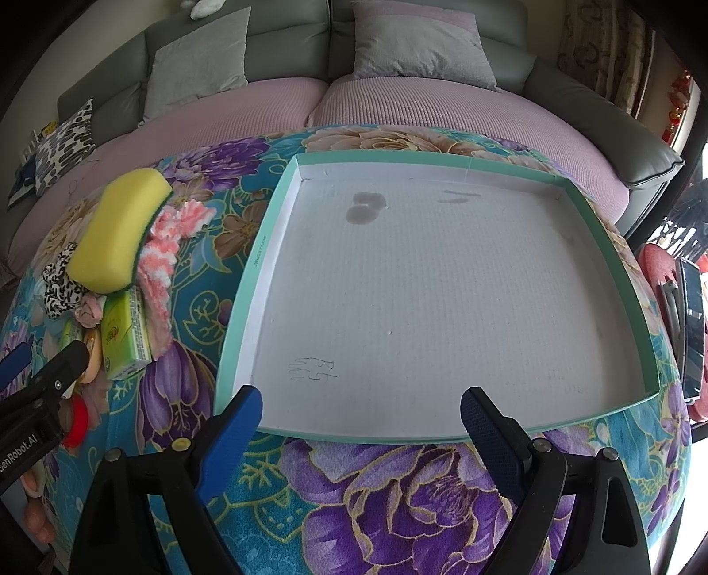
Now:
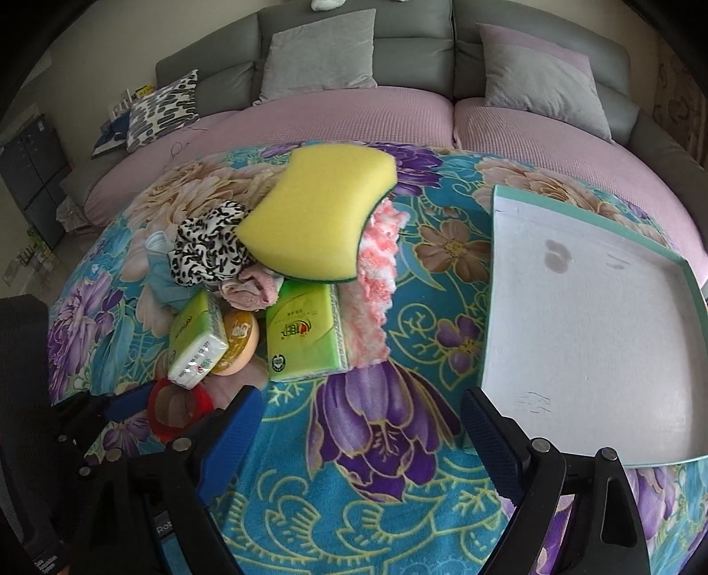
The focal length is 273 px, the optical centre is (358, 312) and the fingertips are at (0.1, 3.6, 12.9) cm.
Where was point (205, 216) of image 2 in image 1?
[55, 261]
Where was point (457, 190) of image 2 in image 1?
[272, 171]
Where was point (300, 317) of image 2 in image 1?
[113, 324]
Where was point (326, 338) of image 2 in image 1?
[126, 337]
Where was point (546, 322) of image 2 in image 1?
[334, 280]
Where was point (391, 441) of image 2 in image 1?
[184, 418]
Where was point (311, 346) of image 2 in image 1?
[119, 346]
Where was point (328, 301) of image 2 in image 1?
[127, 307]
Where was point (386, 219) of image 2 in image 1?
[167, 225]
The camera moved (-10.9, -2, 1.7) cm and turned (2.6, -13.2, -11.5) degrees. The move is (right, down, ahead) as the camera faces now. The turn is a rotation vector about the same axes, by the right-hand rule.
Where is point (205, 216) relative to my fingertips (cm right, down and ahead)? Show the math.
Same point in image 1: (55, 261)
Lens distortion: too large to triangulate
Depth ≈ 15.9 cm
Right of the camera ≈ -10.7 cm
Down from the camera ≈ -6.6 cm
Offset = (right, down, depth) - fingertips = (-10.7, -6.6, 15.9) - (0.1, 3.6, 12.9) = (-10.8, -10.2, 3.0) cm
Between the fingers? no
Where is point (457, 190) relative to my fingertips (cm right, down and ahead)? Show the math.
Same point in image 1: (272, 171)
Lens distortion: too large to triangulate
Depth ≈ 26.5 cm
Right of the camera ≈ 10.8 cm
Down from the camera ≈ -13.4 cm
Offset = (right, down, depth) - fingertips = (10.8, -13.4, 26.5) - (0.1, 3.6, 12.9) = (10.7, -17.0, 13.6) cm
Between the fingers? no
